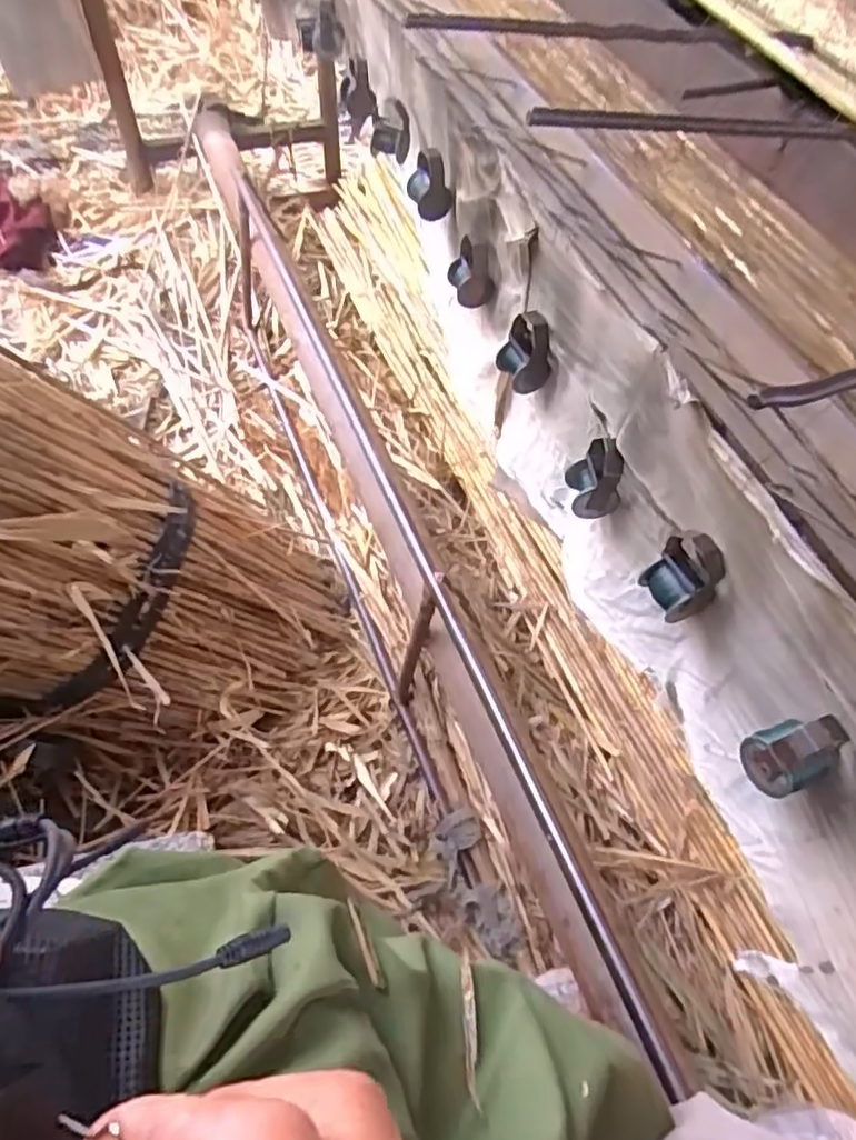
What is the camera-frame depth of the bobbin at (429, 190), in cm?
91.6
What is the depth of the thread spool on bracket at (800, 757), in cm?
52.1
